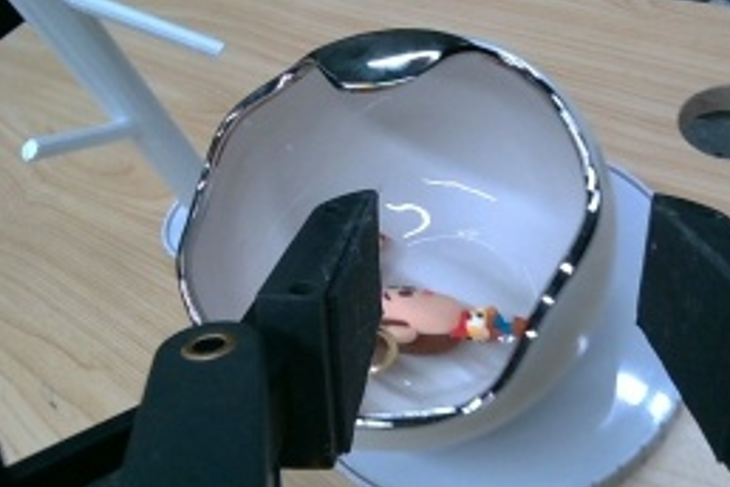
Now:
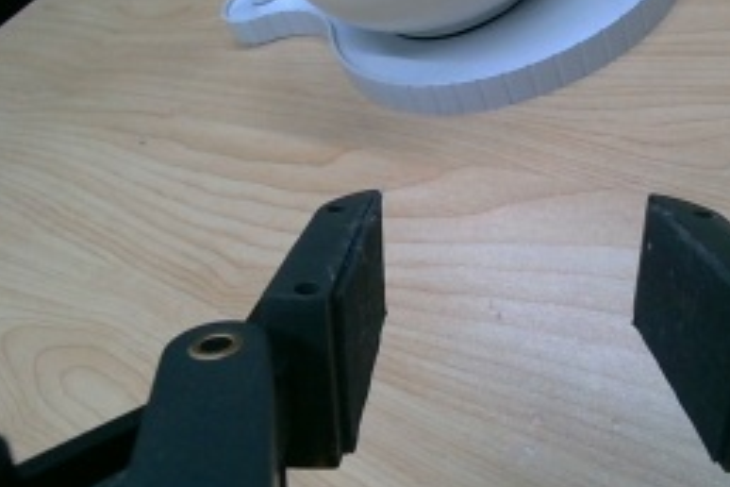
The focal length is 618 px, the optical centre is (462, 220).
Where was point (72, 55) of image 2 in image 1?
out of view
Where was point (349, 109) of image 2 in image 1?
hidden
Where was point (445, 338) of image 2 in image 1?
out of view
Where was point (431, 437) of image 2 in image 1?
out of view
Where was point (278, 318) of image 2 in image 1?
on the gripper
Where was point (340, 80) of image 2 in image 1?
hidden
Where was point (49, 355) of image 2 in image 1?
out of view
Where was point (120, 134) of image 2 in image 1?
[26, 375]
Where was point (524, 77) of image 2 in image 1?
out of view
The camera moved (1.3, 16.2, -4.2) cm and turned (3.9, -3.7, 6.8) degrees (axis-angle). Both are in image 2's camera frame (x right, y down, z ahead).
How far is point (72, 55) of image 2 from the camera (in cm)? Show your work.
In image 1: out of view, so can't triangulate
Depth ≈ 43.4 cm
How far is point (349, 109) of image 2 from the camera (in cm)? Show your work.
In image 1: hidden, so can't triangulate
Depth ≈ 27.6 cm
